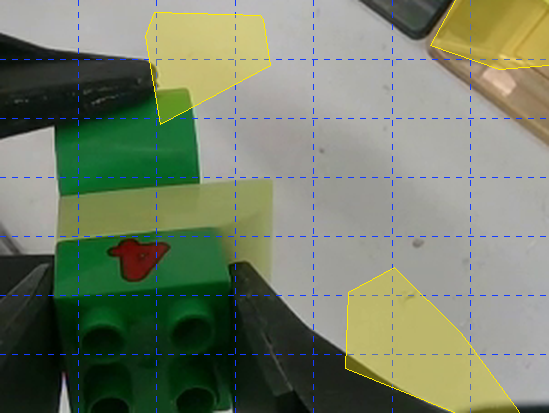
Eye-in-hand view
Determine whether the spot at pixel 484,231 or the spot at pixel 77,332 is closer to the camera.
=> spot at pixel 77,332
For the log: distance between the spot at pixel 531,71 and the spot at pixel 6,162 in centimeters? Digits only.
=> 40.4
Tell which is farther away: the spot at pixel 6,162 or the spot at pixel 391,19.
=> spot at pixel 6,162
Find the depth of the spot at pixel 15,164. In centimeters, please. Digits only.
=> 55.4
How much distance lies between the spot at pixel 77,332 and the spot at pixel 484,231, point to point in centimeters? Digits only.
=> 25.7
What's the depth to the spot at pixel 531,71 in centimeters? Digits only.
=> 32.7
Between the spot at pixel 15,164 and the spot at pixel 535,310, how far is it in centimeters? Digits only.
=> 39.6
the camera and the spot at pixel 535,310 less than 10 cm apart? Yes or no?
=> No.
